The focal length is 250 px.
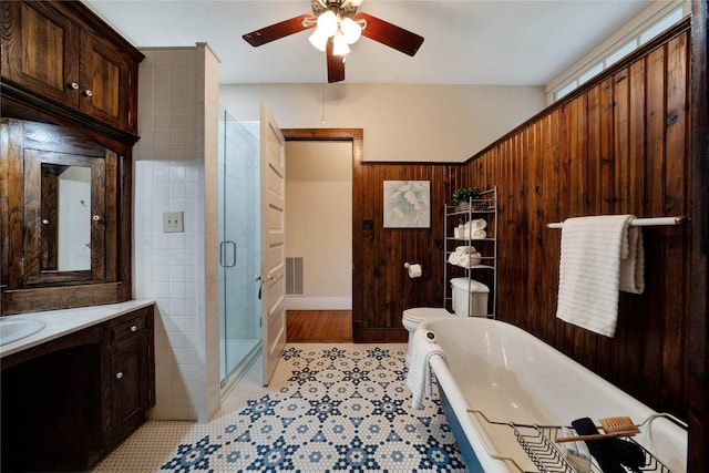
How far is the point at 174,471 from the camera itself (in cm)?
125

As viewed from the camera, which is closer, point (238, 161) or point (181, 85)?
point (181, 85)

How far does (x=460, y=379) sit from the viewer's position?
5.33 feet

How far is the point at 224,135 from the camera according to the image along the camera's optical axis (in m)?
2.00

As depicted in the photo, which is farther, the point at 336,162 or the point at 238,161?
the point at 336,162

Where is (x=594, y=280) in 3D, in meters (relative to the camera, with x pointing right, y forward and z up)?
(1.03, 1.10, -0.19)

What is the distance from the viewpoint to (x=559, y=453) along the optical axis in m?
0.92

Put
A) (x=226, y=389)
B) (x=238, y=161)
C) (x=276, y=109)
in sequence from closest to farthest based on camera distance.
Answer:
(x=226, y=389)
(x=238, y=161)
(x=276, y=109)

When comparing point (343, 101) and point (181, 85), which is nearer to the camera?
point (181, 85)

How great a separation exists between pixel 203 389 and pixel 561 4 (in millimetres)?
3358

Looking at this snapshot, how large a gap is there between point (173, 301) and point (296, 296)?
227cm

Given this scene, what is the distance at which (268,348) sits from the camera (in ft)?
6.31

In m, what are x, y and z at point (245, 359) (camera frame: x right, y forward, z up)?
(-0.96, 2.24, -1.08)

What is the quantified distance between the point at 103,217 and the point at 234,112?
1.69 m

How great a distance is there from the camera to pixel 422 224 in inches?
104

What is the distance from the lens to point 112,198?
4.84ft

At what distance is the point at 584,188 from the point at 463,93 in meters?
1.86

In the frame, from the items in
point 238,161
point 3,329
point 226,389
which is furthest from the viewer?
point 238,161

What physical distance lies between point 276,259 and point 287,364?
911mm

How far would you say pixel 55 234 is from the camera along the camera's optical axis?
4.40 feet

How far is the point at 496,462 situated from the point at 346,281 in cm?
312

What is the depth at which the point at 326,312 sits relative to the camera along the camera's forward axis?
3.62m

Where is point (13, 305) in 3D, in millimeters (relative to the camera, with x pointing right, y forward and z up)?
(-1619, 1208, -326)
